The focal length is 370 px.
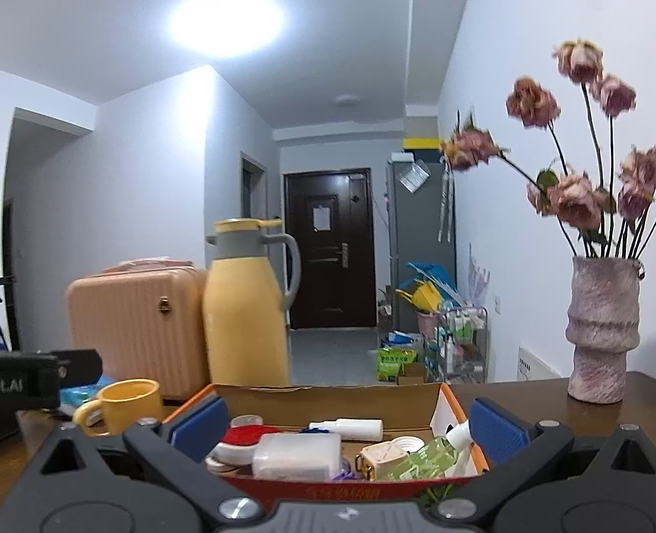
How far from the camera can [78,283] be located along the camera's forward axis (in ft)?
1.974

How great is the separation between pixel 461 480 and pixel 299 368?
10.654ft

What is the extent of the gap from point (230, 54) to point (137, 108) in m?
1.002

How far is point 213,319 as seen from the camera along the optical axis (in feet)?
1.883

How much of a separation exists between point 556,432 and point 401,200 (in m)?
3.090

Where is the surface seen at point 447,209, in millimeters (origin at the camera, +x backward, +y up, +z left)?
(-2987, 491, -986)

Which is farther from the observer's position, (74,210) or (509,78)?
(74,210)

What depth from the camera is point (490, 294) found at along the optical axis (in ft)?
6.402

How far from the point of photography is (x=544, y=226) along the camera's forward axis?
1.184m

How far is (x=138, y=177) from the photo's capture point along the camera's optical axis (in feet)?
9.542

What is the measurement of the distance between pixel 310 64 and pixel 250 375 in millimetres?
3201

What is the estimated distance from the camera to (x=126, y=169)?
2931 millimetres

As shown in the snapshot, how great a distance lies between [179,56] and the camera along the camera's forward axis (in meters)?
2.576

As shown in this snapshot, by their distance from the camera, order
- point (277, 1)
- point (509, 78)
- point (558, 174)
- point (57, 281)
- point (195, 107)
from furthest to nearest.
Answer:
point (57, 281) > point (195, 107) > point (277, 1) > point (509, 78) > point (558, 174)

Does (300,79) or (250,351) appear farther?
(300,79)

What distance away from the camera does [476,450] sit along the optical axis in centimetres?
27.6

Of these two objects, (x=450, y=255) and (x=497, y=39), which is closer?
(x=497, y=39)

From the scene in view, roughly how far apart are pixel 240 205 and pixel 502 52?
9.281ft

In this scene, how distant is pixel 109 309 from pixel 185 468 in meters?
0.643

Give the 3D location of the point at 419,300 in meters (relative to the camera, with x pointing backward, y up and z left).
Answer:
(-2.696, -0.248, -0.674)

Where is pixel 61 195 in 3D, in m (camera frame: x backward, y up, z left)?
(-3.080, 0.821, 2.750)

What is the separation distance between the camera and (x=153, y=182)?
288.3 centimetres

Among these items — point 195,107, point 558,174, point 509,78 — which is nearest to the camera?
point 558,174
